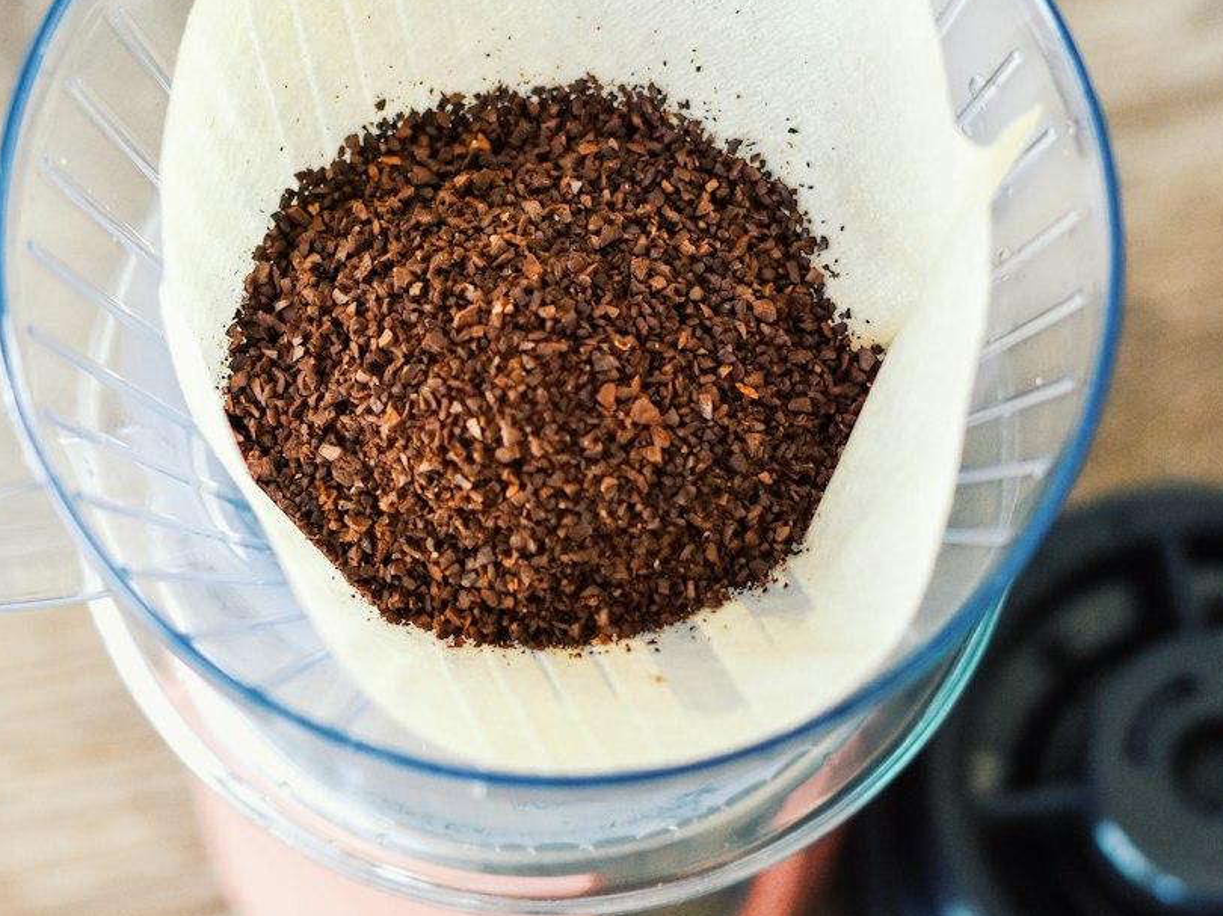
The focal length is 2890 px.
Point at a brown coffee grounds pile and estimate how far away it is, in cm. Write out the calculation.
Pixel: (542, 368)
Endpoints: (231, 334), (859, 397)
Size in the image = √((859 − 231)² + (397 − 334)²) = 631 px
Real size ≈ 6.8 cm
Depth = focal length × real size ÷ size in the image = 2890 × 6.8 ÷ 631 = 31.1 cm
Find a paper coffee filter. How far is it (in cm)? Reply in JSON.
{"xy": [758, 76], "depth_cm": 32.8}
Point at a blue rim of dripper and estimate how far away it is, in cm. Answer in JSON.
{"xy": [563, 774], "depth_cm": 29.1}
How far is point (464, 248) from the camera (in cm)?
31.4
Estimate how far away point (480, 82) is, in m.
0.33
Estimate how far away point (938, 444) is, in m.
0.29
